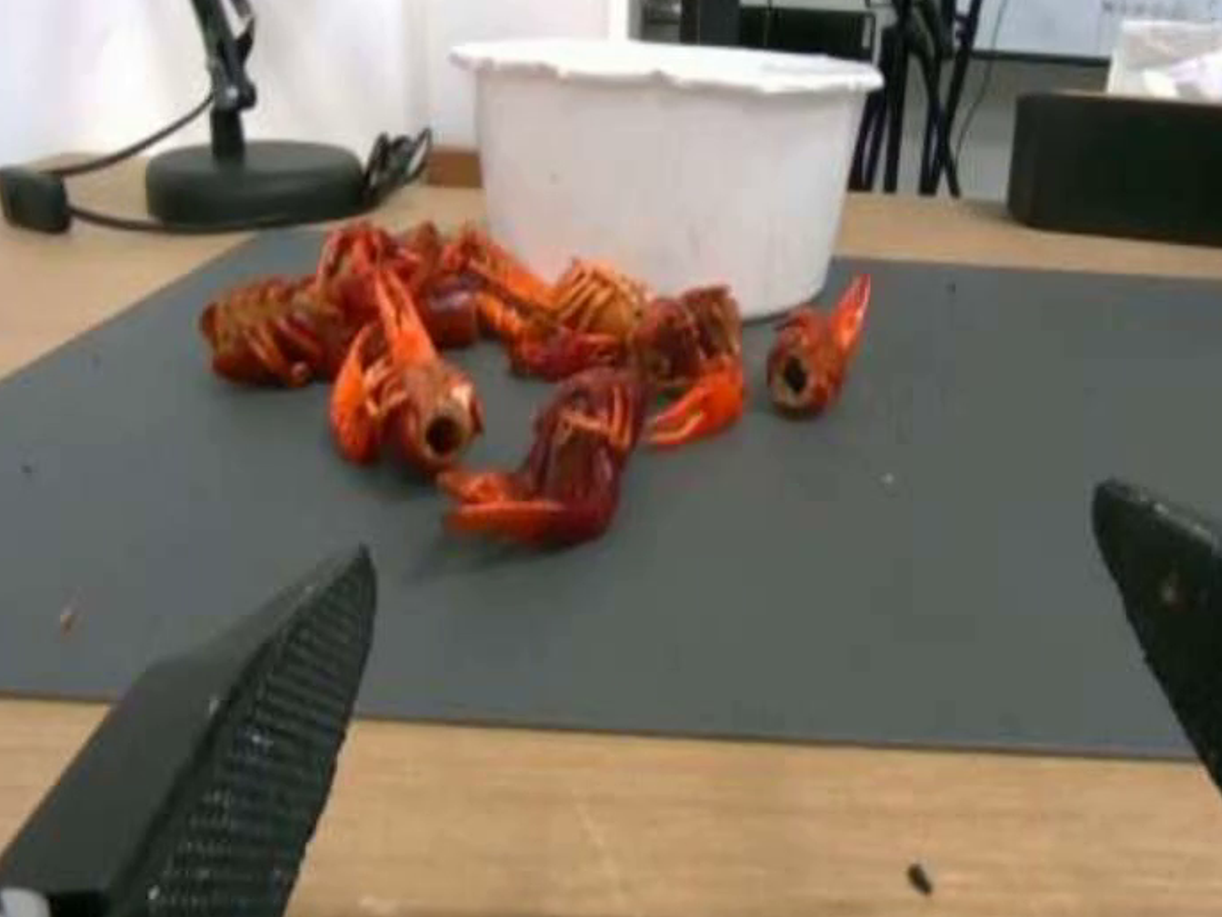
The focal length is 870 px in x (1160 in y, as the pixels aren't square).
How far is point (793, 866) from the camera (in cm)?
16.7
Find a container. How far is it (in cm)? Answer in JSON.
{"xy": [684, 167], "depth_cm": 38.4}
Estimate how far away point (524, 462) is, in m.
0.279
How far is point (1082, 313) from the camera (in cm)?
47.4
